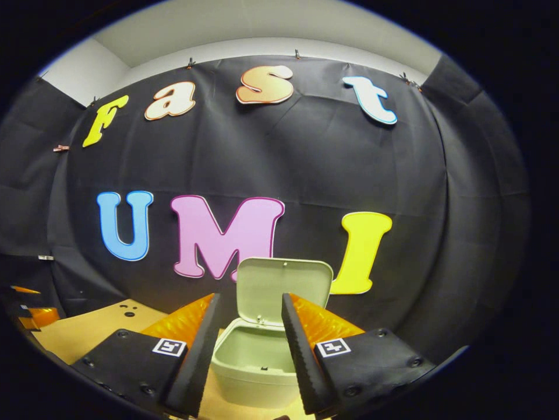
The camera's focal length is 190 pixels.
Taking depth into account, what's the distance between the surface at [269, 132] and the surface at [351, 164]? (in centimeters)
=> About 26.2 cm, straight-line.
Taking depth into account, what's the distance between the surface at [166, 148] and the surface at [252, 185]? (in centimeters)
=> About 33.4 cm, straight-line.
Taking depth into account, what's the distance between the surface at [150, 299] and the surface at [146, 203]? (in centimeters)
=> About 50.9 cm, straight-line.
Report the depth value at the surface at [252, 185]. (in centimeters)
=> About 51.1 cm from the camera.
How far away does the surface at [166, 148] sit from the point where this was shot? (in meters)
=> Its depth is about 0.508 m.
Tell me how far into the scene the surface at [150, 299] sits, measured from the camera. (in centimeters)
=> The depth is 59.2 cm.
